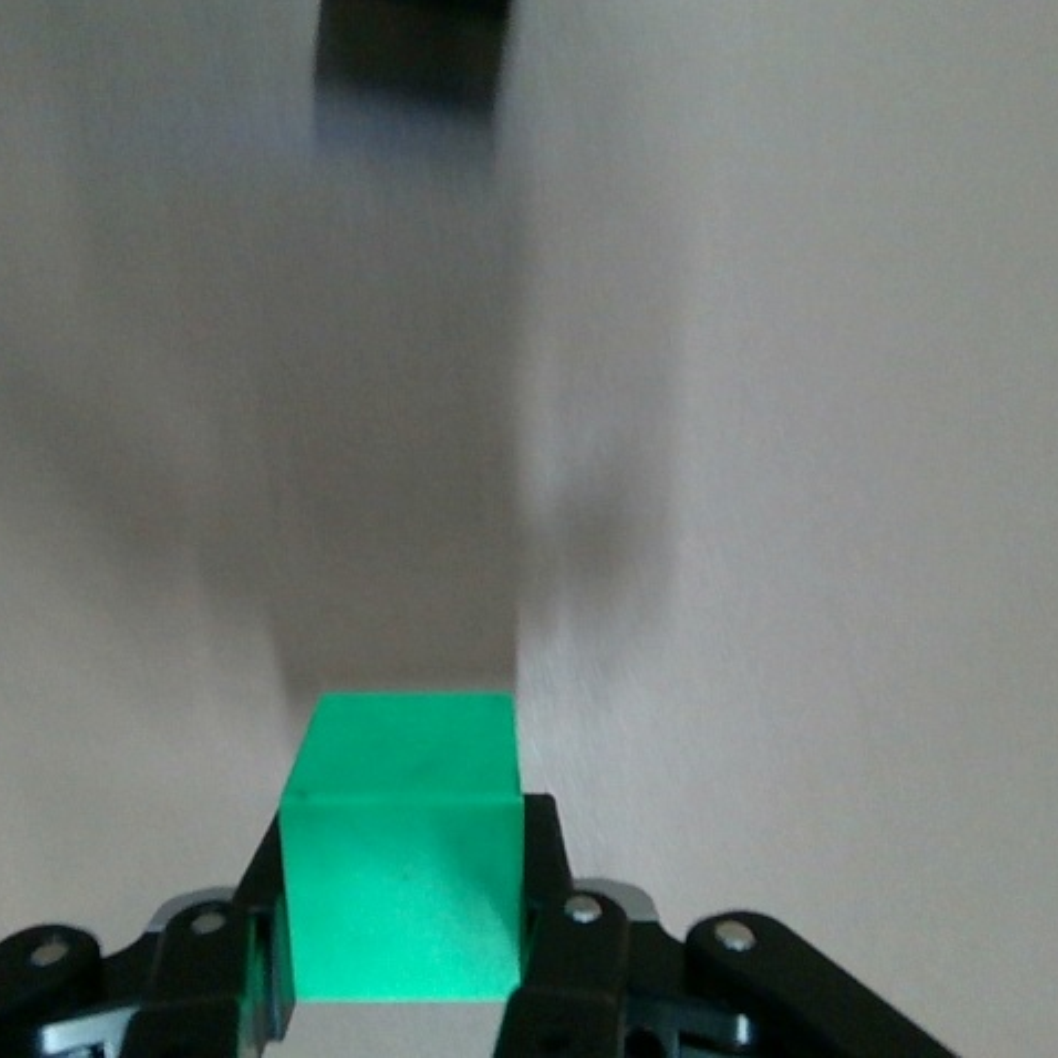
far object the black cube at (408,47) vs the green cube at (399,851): the black cube
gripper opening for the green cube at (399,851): 3.5 cm
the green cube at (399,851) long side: 5.0 cm
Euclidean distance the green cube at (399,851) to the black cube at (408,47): 14.1 cm
